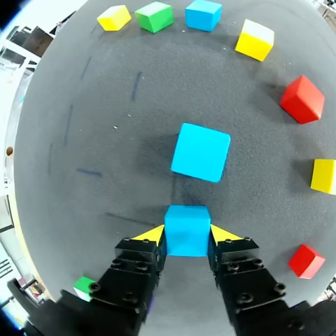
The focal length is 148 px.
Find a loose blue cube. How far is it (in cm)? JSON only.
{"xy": [200, 151], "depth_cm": 8.5}
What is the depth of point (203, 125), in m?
0.11
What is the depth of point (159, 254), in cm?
7.6
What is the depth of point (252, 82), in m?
0.11
